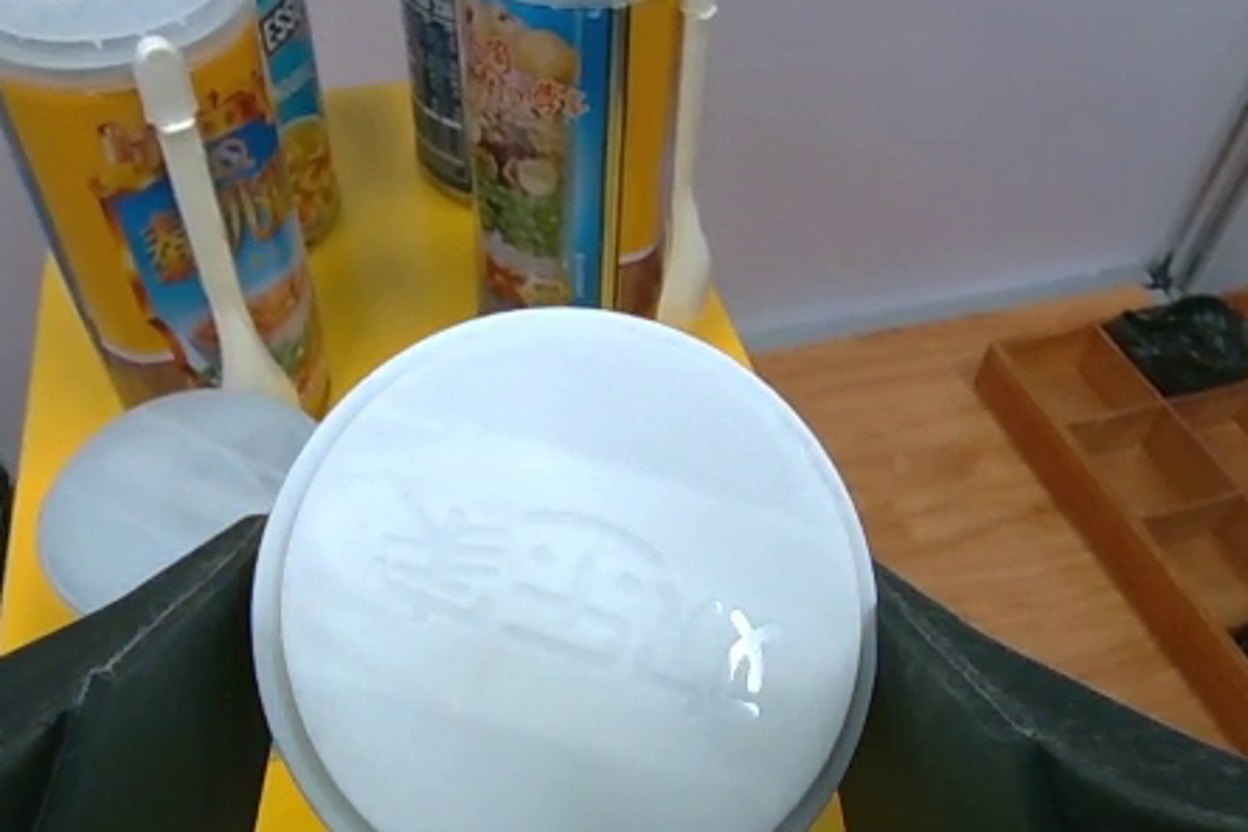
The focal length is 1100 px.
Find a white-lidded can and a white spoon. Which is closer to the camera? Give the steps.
White-lidded can: pixel (566, 622), depth ≈ 11.0 cm
White spoon: pixel (215, 229), depth ≈ 27.5 cm
Depths: 11.0 < 27.5
Closer: white-lidded can
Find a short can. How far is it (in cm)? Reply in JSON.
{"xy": [161, 496], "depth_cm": 24.6}
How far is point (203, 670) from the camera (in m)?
0.11
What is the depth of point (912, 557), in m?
0.74
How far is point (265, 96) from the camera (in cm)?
27.8
